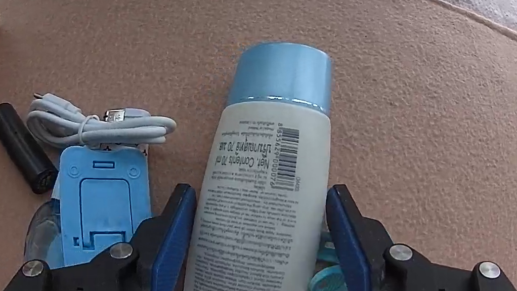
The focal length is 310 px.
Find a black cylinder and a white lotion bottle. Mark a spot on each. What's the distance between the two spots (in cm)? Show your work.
Black cylinder: at (29, 157), depth ~ 11.1 cm
White lotion bottle: at (262, 196), depth ~ 9.8 cm
Gap in the image plane ~ 10.4 cm
Depth gap = 11.1 - 9.8 = 1.3 cm
Total distance = sqrt(gap in the image plane**2 + depth gap**2) = sqrt(10.4**2 + 1.3**2) = 10.5 cm
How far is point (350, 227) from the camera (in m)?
0.086
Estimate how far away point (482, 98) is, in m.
0.166
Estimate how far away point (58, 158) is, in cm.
12.1
